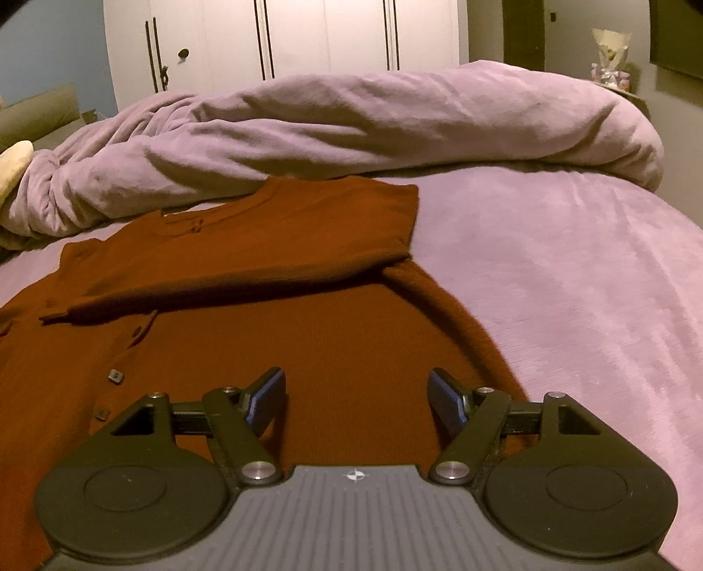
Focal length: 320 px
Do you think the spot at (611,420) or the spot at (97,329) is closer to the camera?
The spot at (611,420).
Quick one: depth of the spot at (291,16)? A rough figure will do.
Approximately 1471 millimeters.
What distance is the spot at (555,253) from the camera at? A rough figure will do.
Approximately 247 millimeters.
